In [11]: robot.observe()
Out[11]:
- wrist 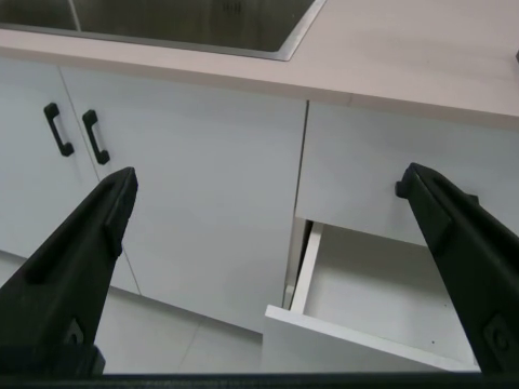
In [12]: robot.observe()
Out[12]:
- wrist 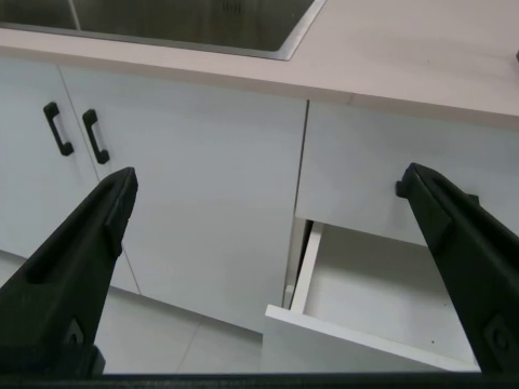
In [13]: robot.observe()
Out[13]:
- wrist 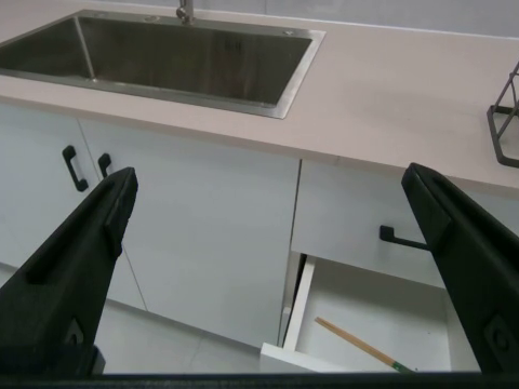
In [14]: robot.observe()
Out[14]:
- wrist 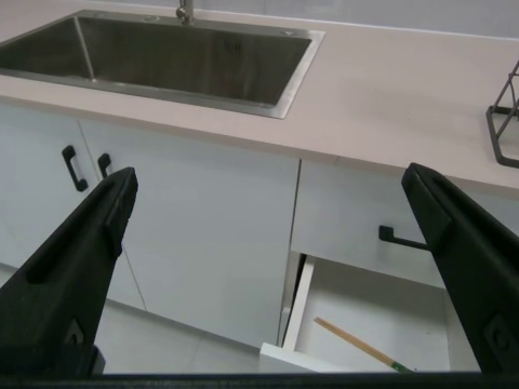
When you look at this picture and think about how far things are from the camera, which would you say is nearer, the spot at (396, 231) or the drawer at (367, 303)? spot at (396, 231)
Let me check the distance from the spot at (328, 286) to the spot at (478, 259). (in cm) 72.3
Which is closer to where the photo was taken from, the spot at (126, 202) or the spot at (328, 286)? spot at (126, 202)
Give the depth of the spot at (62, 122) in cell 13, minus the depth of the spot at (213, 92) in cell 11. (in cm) 11.6
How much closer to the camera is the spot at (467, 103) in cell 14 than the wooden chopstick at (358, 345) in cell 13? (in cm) 10.6
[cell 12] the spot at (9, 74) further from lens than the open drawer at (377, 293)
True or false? false
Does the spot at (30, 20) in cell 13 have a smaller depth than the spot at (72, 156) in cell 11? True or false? false
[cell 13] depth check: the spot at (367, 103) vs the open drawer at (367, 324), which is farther open drawer at (367, 324)
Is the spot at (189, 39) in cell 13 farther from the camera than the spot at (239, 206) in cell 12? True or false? true
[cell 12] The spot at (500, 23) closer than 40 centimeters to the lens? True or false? false
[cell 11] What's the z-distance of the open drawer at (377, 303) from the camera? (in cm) 66.9
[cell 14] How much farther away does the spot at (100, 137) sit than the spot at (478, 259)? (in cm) 49.6
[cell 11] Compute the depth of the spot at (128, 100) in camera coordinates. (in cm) 52.3
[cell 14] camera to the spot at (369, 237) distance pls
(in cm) 57.1
